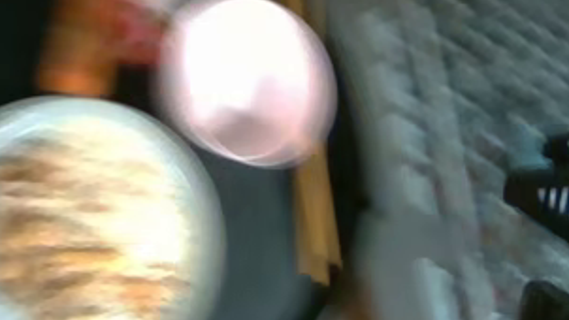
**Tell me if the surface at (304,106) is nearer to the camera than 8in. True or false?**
false

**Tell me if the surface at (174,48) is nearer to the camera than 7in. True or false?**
false

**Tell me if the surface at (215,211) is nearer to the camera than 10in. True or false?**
false

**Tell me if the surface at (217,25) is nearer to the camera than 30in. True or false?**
true

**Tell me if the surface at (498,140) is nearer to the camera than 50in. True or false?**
true

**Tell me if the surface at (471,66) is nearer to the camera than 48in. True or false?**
true

